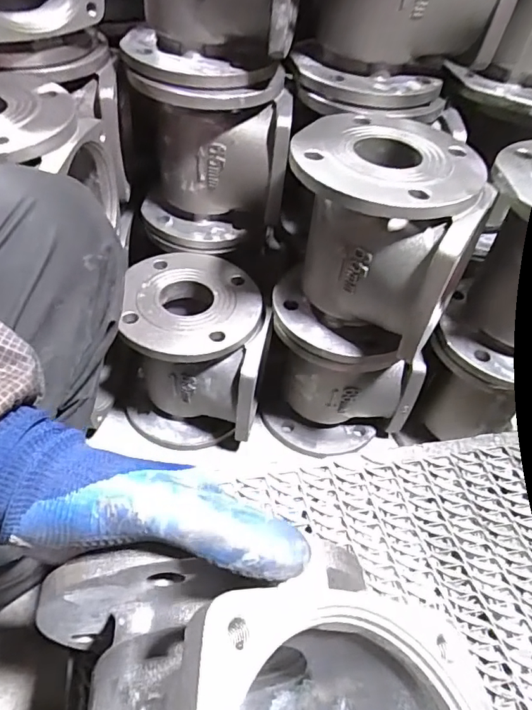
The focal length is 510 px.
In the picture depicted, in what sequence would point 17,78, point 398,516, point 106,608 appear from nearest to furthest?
point 106,608, point 398,516, point 17,78

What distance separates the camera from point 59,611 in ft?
0.84

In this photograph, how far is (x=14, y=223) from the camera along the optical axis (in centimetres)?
29.6

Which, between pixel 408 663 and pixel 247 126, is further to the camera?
pixel 247 126

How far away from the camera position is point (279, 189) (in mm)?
618

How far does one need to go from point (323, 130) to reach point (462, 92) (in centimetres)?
18.2

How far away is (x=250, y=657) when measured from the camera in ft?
0.60

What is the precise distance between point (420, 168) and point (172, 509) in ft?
1.23

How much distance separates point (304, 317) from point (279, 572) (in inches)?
15.55

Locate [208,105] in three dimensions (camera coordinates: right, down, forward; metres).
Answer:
(-0.060, -0.259, 0.527)

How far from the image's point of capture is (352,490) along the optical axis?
0.46 meters

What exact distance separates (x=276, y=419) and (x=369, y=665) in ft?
1.56

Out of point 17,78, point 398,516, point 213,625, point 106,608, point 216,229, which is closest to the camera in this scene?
point 213,625

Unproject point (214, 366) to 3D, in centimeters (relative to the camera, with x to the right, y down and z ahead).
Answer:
(-6.0, 1.4, 59.3)

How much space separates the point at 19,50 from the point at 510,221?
1.680ft

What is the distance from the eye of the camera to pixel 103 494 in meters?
0.21

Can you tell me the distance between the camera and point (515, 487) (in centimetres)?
46.9

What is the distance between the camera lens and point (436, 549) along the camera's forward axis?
427 millimetres

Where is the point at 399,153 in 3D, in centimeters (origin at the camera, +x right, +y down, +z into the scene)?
(12.5, -18.8, 47.4)

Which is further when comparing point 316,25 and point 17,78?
point 316,25

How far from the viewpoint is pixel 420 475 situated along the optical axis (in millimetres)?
468

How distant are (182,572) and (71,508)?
2.27 inches

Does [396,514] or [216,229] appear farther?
[216,229]
